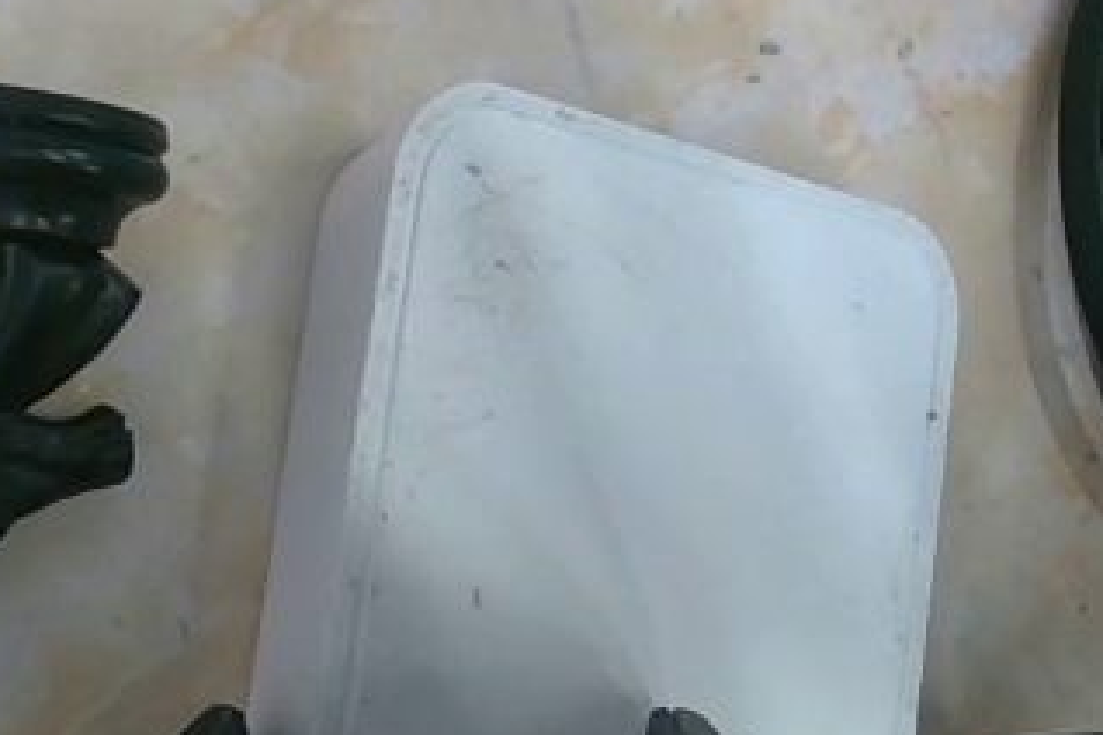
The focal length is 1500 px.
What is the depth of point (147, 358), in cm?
15.4
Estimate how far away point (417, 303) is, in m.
0.143
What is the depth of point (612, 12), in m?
0.178
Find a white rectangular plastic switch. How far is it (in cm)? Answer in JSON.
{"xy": [615, 452], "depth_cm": 15.0}
